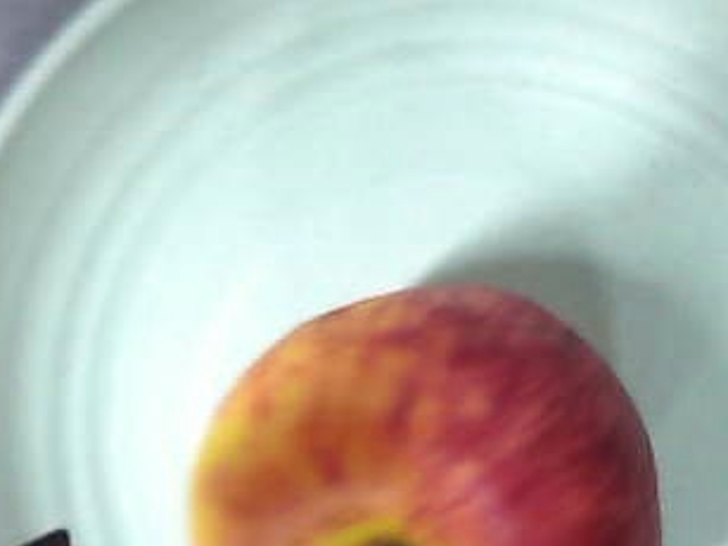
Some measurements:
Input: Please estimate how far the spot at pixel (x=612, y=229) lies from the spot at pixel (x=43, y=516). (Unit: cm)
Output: It's about 12.0 cm.
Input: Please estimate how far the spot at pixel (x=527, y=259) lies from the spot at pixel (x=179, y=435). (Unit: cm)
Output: It's about 7.4 cm.
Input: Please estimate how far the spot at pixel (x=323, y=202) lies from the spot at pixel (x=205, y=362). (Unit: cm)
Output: It's about 3.8 cm.
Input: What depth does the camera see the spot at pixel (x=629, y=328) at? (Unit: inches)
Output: Maybe 7.5 in.
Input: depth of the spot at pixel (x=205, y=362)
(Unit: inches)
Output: About 8.1 in from the camera.
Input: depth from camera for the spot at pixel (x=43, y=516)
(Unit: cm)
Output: That's 20.7 cm.
